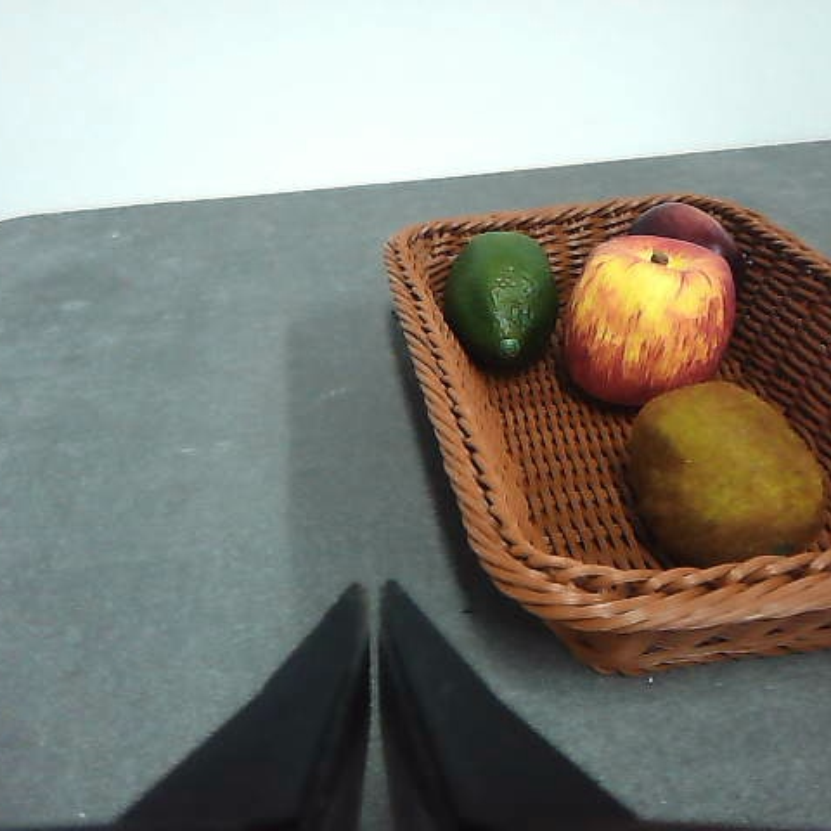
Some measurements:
If a cursor that belongs on the red-yellow apple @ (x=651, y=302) sat on the green avocado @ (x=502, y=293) instead, which way would it be off, right or left?
[A] right
[B] left
Answer: B
Suppose the red-yellow apple gets nudged to the left in the picture; would it end up more centred?
[A] no
[B] yes
Answer: B
